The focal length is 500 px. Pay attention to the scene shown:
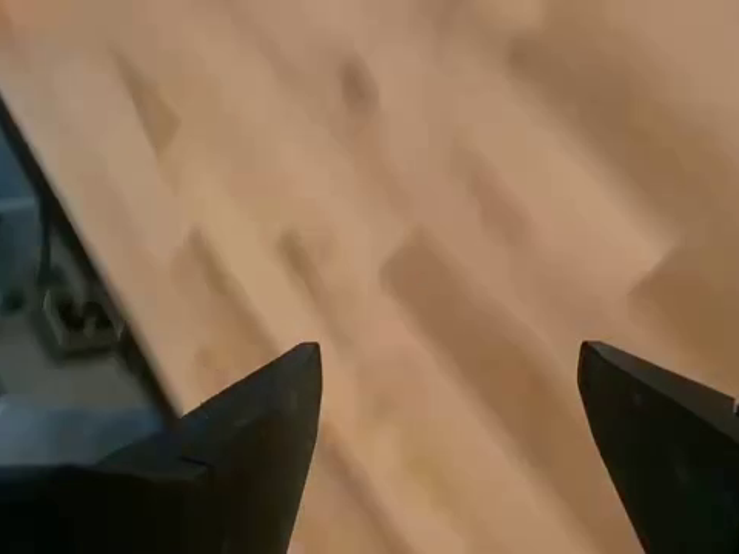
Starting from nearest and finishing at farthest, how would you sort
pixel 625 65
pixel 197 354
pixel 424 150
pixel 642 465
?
pixel 642 465, pixel 625 65, pixel 424 150, pixel 197 354

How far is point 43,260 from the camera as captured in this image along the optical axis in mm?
419

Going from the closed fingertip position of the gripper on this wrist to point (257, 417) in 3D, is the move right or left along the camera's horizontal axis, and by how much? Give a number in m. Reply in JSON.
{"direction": "left", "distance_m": 0.036}

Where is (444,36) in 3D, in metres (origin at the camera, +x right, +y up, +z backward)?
(0.044, 0.141, -0.290)

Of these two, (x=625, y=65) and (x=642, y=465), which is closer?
(x=642, y=465)

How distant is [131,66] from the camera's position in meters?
0.411

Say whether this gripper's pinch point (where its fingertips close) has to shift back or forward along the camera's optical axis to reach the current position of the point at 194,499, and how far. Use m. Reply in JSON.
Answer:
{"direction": "back", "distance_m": 0.050}

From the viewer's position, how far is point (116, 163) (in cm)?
41.5

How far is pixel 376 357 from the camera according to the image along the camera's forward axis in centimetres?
30.4

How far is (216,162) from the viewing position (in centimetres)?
36.7

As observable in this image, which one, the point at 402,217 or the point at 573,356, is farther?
the point at 402,217

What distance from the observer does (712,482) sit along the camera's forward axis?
63 mm

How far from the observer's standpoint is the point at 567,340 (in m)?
0.253

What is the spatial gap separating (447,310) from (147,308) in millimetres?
239

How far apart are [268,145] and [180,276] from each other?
11.7 cm

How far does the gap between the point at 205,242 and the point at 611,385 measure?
327 millimetres

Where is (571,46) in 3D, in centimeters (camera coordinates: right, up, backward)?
(10.8, 12.2, -25.6)

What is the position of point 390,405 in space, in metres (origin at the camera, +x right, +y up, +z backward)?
(0.013, -0.077, -0.299)

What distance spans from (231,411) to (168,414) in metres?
0.339

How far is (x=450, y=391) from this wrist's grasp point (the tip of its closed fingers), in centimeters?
18.2

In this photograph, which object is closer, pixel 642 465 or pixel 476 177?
pixel 642 465

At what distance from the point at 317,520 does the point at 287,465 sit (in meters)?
0.265

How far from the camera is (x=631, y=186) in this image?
0.241 metres

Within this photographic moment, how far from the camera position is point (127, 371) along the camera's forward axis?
1.269 ft

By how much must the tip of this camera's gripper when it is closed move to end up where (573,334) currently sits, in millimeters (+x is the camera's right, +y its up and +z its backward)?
(86, -11, -144)

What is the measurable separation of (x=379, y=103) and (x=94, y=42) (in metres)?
0.279

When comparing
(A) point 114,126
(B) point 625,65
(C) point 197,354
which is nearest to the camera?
(B) point 625,65
